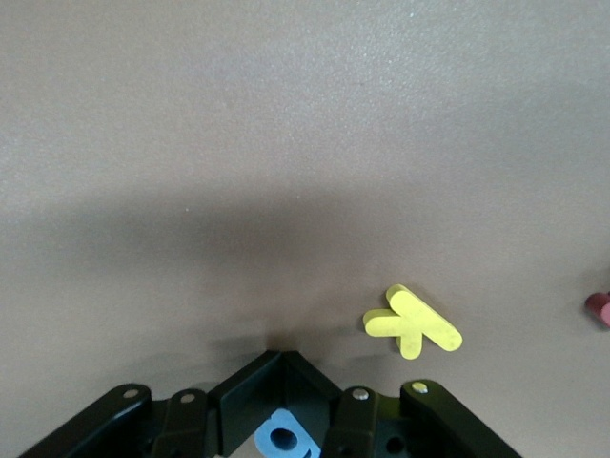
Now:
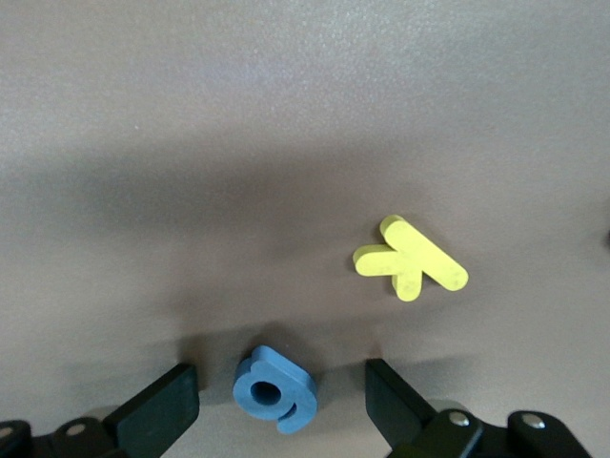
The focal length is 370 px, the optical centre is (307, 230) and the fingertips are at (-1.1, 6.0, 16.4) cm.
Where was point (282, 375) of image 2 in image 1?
[299, 423]
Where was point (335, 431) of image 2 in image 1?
out of view
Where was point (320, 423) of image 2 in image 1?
out of view
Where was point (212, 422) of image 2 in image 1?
out of view
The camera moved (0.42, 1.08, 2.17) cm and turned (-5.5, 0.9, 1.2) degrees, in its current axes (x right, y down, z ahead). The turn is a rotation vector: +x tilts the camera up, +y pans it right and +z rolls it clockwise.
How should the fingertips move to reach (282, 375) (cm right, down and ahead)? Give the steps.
Same point in image 1: (299, 423)
Lens distortion: small
Corrected for the turn = (299, 423) rotated by (5.5, -0.9, -1.2) degrees = (297, 380)
Parallax in x = 297 - 282 = 15 px
Pixels from centre = 297 - 307 = -10 px
Depth = (focal length * move right - pixels from centre * move ahead) / parallax = (370 * 0.42 - (-10) * 2.17) / 15 = (155.4 - (-21.7)) / 15 = 177.1 / 15 = 11.8 cm
Right of the camera = (x - centre x) * depth / focal length = (282 - 307) * 11.8 / 370 = -0.8 cm
Down from the camera = (y - centre y) * depth / focal length = (375 - 230) * 11.8 / 370 = 4.6 cm
Offset = (right, down, depth) - fingertips = (-0.8, 4.6, 11.8) - (-1.1, 6.0, 16.4) = (0.3, -1.4, -4.6) cm
Would the fingertips close on that exact spot? no
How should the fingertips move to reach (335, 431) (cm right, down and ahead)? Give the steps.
Same point in image 1: out of view, so can't triangulate
Depth ≈ 14.7 cm
Right of the camera = (x - centre x) * depth / focal length = (335 - 307) * 14.7 / 370 = 1.1 cm
Down from the camera = (y - centre y) * depth / focal length = (431 - 230) * 14.7 / 370 = 8.0 cm
Offset = (right, down, depth) - fingertips = (1.1, 8.0, 14.7) - (-1.1, 6.0, 16.4) = (2.2, 2.0, -1.7) cm
Would the fingertips close on that exact spot? no
